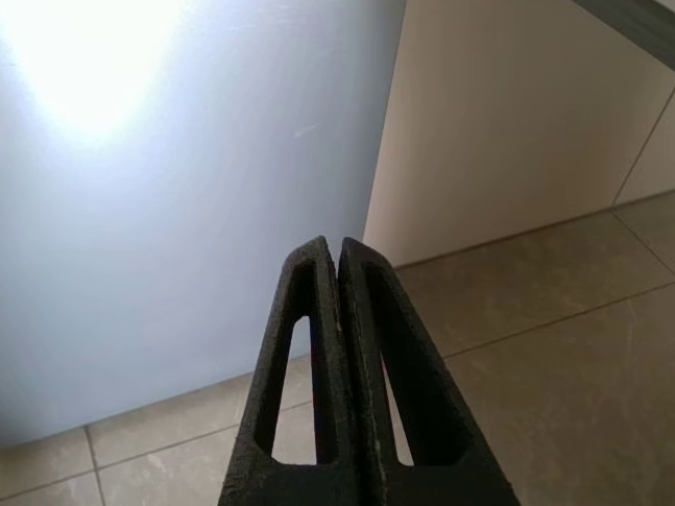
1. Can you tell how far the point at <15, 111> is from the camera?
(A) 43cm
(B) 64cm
(B)
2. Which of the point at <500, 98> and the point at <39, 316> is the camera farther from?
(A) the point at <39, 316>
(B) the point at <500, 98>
(B)
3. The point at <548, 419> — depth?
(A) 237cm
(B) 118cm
(B)
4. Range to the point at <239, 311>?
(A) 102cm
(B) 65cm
(A)
